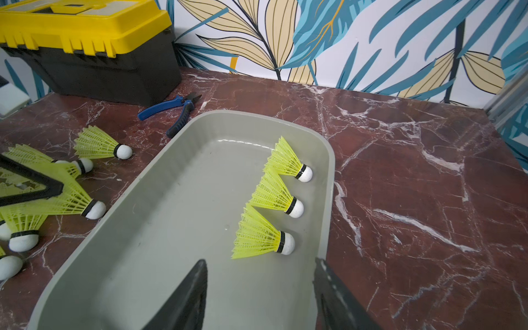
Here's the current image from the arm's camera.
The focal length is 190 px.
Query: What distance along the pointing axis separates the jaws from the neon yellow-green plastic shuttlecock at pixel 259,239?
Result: 0.104 m
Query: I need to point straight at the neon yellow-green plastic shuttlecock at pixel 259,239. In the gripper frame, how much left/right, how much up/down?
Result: left: 0.002 m; down: 0.095 m
